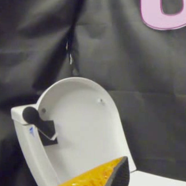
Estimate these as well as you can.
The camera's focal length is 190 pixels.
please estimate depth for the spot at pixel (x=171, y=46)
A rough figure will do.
About 71 cm.
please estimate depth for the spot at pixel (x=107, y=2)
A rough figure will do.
About 83 cm.
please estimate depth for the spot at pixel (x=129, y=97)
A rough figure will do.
About 86 cm.
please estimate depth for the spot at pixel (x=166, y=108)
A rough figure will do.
About 77 cm.
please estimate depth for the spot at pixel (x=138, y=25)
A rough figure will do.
About 77 cm.
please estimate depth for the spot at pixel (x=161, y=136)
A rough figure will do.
About 80 cm.
